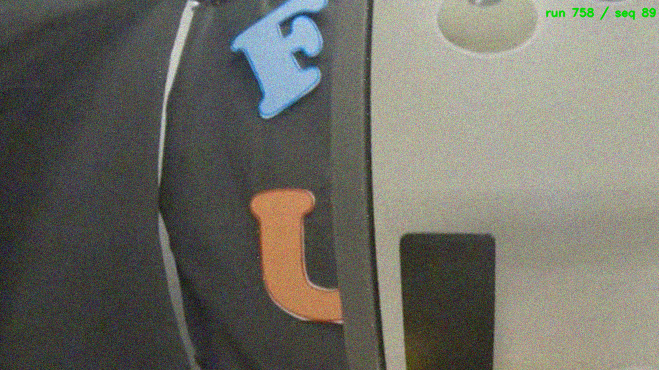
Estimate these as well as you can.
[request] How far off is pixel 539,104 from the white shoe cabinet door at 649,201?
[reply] 2.6 inches.
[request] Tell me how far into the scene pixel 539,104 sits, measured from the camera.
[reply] 5.3 inches.
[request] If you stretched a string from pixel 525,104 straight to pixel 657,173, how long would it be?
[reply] 2.6 inches.
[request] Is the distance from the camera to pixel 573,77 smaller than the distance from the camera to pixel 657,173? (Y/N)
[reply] N.
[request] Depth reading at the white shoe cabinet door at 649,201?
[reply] 4.3 inches.
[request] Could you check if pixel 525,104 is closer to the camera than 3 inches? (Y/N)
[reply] N.
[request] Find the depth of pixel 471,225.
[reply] 5.6 inches.
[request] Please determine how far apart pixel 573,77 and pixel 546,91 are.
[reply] 0.6 inches.
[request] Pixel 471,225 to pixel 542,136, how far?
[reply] 2.1 inches.
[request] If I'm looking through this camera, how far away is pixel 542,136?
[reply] 5.2 inches.
